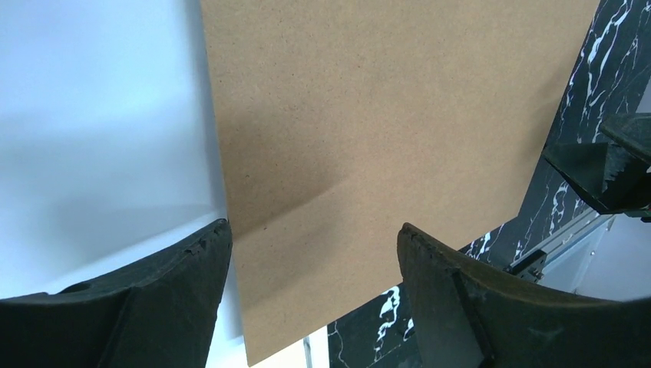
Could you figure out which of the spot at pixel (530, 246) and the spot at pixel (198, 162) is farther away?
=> The spot at pixel (530, 246)
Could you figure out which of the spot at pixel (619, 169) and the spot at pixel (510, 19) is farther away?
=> The spot at pixel (619, 169)
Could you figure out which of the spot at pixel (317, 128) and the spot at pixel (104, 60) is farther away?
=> The spot at pixel (317, 128)
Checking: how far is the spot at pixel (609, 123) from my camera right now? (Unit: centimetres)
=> 22.7cm
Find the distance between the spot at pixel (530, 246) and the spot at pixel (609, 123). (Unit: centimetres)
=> 23.1cm
